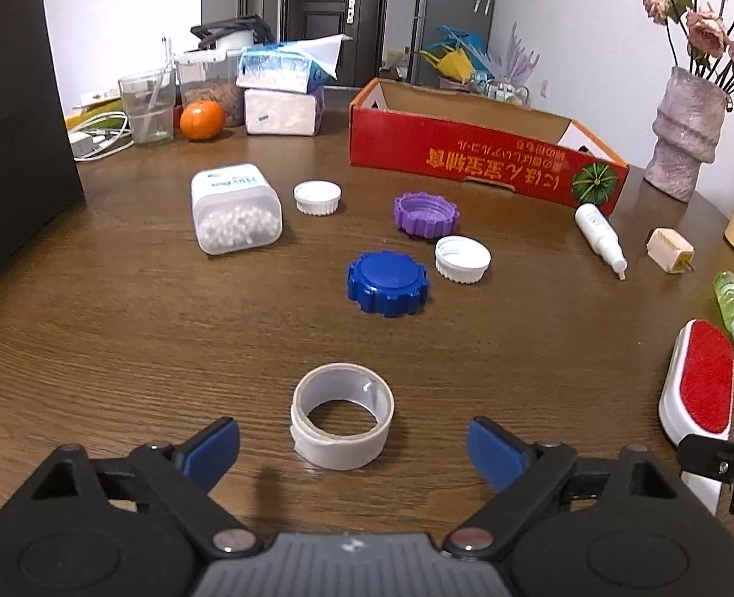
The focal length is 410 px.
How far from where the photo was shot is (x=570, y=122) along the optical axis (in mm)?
559

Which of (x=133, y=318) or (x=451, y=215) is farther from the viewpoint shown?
(x=451, y=215)

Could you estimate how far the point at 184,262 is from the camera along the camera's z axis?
285 millimetres

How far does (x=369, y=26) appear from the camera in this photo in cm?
387.3

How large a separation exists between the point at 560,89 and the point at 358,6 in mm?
3343

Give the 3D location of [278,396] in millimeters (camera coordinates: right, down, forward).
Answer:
(-45, 50, 202)

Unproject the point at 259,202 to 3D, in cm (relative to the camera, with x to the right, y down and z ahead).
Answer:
(-7.8, -7.1, 28.5)

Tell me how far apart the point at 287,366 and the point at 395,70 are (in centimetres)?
448.5

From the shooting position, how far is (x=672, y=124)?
517mm

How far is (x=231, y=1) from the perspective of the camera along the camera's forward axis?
247.0 centimetres

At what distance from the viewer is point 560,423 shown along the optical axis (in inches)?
7.93

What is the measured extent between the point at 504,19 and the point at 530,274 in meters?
2.77

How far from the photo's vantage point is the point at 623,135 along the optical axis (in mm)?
1092

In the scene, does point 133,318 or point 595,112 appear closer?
point 133,318

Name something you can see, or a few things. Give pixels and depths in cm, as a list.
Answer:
- purple cap (425, 214): 33.4 cm
- pill box (235, 207): 28.1 cm
- orange (201, 119): 47.9 cm
- white tape roll (342, 415): 19.6 cm
- blue cap (387, 282): 25.5 cm

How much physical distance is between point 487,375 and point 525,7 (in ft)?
8.39

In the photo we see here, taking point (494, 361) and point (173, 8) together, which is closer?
point (494, 361)

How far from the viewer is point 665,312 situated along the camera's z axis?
0.29 m
